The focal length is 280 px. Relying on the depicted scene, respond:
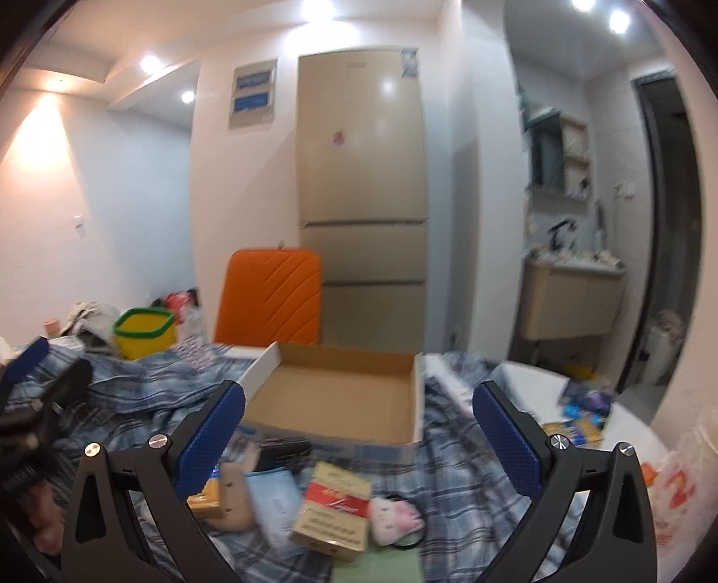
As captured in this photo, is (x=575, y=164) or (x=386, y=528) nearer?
(x=386, y=528)

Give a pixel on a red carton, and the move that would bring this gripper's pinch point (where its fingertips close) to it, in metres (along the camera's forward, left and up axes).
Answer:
(334, 509), offset (0.048, 0.020, -0.132)

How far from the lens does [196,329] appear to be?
223.1 cm

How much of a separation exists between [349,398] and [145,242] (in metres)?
3.252

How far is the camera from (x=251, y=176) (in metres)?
1.485

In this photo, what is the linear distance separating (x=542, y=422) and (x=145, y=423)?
55.3 cm

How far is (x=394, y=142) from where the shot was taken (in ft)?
3.112

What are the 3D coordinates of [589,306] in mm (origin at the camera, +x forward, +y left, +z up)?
(1147, -1296, -19)

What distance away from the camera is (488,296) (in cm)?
118.8

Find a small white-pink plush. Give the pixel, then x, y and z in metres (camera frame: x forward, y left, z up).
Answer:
(394, 523), at (0.171, -0.029, -0.180)

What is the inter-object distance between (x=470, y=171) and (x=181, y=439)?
1.384m

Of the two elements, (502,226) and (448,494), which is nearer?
(448,494)

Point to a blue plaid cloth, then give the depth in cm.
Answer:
(453, 476), 23.2 cm

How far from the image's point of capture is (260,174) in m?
1.479

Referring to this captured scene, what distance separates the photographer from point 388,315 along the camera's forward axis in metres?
1.158

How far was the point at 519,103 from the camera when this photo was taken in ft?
3.056

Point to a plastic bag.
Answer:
[672, 489]

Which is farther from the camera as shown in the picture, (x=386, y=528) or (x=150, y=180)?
(x=150, y=180)

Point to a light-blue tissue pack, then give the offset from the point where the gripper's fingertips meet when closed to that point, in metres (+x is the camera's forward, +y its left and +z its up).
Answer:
(278,507), offset (0.050, 0.069, -0.137)

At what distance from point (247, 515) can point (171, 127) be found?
3.887 m

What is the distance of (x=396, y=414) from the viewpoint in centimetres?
34.6

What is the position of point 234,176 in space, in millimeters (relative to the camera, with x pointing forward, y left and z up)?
(1485, 788, 799)
